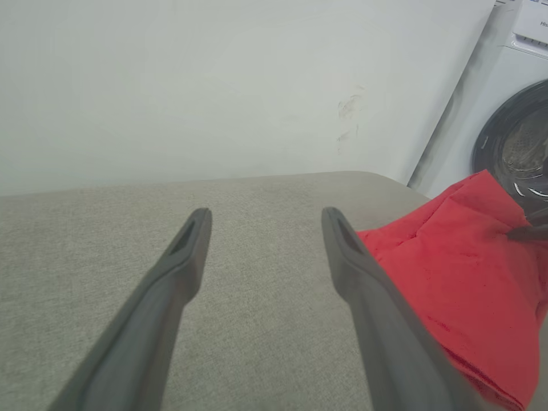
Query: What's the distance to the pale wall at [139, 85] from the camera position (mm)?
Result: 489mm, roughly.
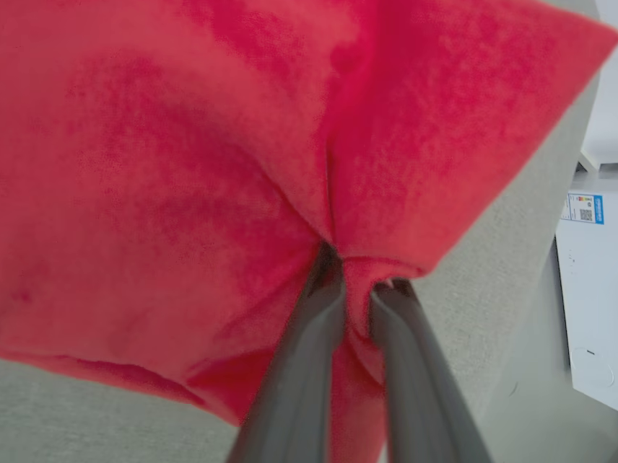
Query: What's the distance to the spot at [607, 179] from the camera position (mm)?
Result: 734mm, roughly.
